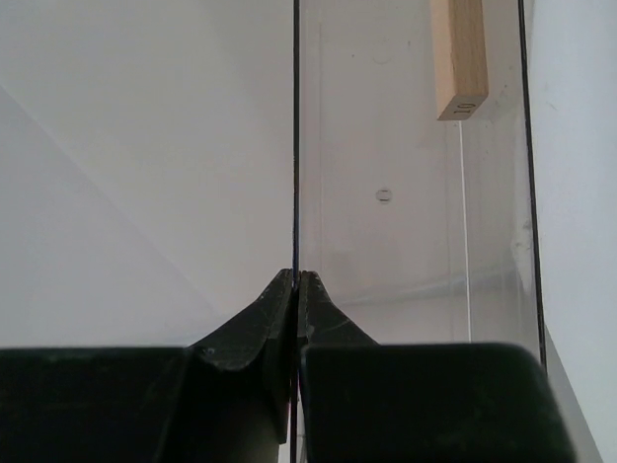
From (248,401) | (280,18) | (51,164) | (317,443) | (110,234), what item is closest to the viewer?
(317,443)

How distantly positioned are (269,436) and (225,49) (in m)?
0.396

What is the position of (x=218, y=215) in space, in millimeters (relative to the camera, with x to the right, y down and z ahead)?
(-127, -22, 548)

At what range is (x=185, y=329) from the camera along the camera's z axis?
2.420ft

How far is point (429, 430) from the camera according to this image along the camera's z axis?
2.9cm

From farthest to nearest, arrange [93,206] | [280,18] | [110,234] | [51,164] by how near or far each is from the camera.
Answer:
[110,234]
[93,206]
[51,164]
[280,18]

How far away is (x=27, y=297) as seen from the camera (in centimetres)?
63.8

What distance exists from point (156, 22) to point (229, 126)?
125 millimetres

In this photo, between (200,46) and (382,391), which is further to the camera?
(200,46)

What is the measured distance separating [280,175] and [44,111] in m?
0.274

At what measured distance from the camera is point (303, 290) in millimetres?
117

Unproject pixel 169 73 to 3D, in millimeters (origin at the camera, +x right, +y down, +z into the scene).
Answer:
(-146, -166, 406)

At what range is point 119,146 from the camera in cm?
46.5

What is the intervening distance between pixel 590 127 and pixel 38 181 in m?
0.589

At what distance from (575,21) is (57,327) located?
2.785 feet

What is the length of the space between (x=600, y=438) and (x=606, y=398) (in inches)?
2.74

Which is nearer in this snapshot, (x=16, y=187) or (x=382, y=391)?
(x=382, y=391)

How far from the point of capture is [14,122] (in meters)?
0.435

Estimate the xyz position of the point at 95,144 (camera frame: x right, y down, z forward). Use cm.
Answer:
(-25.4, -10.4, 46.1)

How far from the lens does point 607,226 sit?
28.5cm

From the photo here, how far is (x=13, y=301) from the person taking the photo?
64.6 centimetres

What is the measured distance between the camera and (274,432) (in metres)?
0.073

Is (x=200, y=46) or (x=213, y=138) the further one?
(x=213, y=138)
